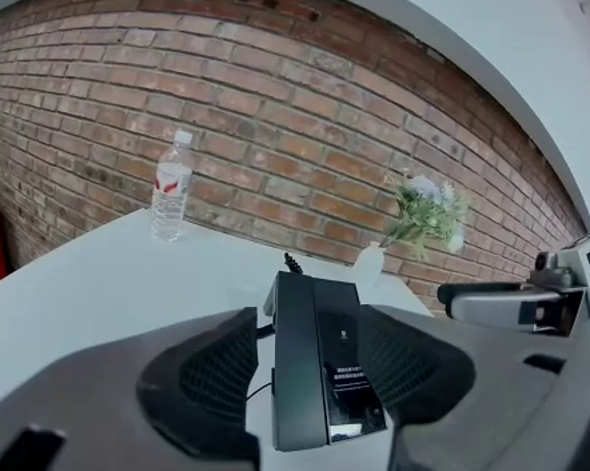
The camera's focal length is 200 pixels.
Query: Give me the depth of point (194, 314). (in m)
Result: About 0.272 meters from the camera.
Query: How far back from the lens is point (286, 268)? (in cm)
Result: I'd say 47.8 centimeters.
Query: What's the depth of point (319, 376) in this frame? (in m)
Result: It's roughly 0.187 meters from the lens.
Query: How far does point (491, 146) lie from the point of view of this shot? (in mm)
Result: 476 millimeters.
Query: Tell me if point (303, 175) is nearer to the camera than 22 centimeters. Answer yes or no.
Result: No
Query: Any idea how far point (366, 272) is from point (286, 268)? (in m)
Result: Straight line: 0.185 meters.
